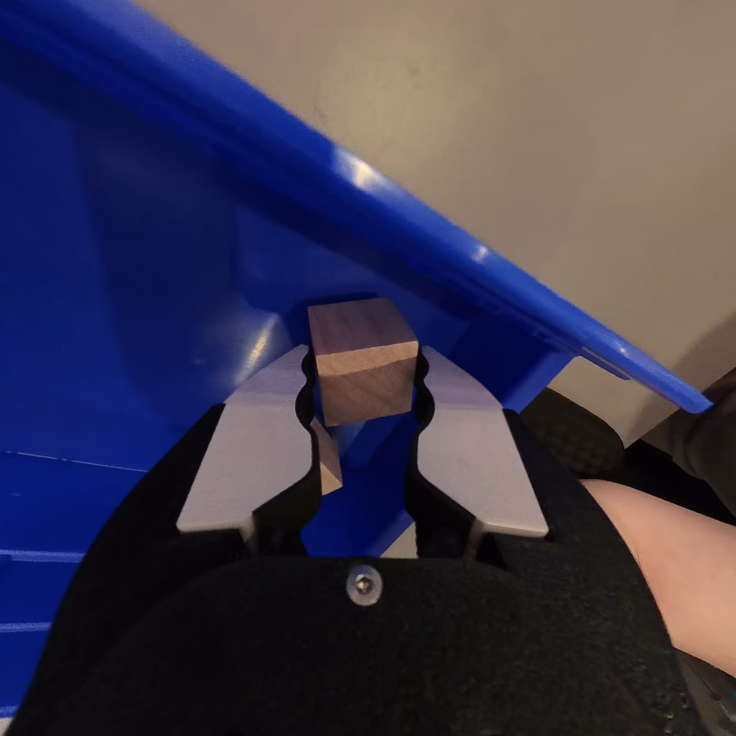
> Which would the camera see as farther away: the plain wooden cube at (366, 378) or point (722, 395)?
Point (722, 395)
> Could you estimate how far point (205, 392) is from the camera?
About 16.9 centimeters
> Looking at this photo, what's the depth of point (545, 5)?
About 10.8 centimeters
